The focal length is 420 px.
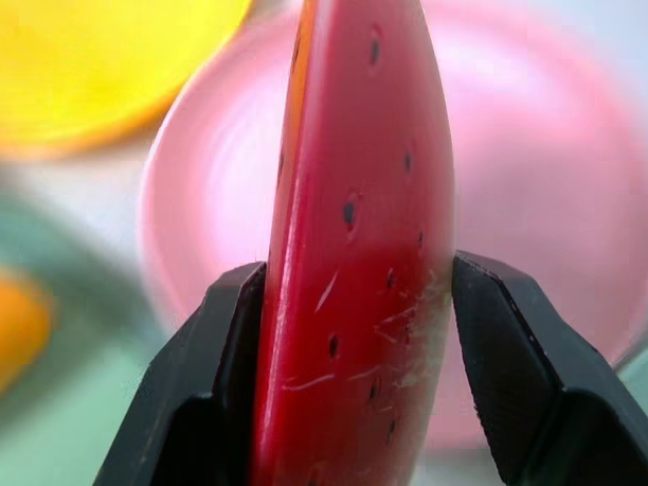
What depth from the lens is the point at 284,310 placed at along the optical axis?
0.06 metres

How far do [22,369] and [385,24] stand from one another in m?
0.19

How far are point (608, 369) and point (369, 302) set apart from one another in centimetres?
3.7

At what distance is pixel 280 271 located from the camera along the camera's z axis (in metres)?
0.06

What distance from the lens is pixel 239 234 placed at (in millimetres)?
183

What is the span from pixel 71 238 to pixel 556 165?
8.66 inches

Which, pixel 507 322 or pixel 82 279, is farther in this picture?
pixel 82 279

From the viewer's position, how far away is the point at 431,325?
96 millimetres

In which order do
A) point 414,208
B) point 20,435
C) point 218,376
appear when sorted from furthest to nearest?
point 20,435, point 414,208, point 218,376

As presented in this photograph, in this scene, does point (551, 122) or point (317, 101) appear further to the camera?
point (551, 122)

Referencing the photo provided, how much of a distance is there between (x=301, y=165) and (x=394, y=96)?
0.081ft

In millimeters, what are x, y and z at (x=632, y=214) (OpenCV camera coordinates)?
(124, -12, 168)

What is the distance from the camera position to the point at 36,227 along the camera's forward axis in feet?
0.63

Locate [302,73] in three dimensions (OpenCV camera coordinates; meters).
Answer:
(-0.003, -0.027, 0.066)

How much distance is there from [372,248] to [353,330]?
14 millimetres

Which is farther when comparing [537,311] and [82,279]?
[82,279]

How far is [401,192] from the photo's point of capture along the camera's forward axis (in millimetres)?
77

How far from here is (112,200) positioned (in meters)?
0.20

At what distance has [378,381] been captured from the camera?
7.8 centimetres

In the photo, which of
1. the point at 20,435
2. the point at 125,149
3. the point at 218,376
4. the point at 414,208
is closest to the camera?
the point at 218,376

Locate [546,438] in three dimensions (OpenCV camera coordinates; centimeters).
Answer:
(3.4, 3.0, 6.3)

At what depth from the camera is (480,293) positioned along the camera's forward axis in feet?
0.27

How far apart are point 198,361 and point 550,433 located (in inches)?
2.12
